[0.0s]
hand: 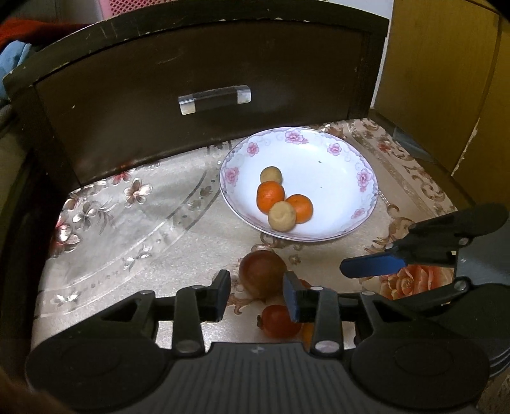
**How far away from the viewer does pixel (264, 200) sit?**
23.2 cm

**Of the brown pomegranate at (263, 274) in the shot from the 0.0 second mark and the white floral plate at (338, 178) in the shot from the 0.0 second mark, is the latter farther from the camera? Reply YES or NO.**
YES

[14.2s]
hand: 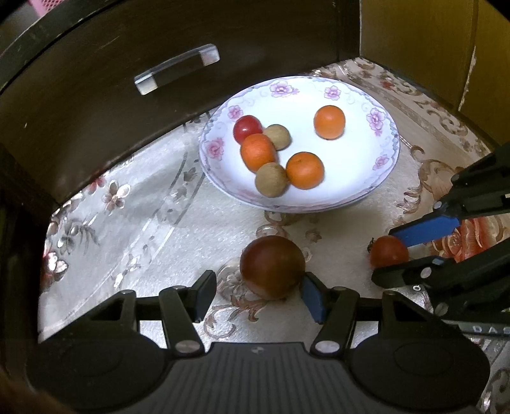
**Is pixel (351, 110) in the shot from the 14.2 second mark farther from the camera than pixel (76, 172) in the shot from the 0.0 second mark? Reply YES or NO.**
NO

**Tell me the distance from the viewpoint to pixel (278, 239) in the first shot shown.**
24.5 cm

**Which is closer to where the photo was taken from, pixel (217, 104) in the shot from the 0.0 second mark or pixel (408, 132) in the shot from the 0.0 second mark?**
pixel (217, 104) in the shot from the 0.0 second mark

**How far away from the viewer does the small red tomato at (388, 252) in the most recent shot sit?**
13.6 cm

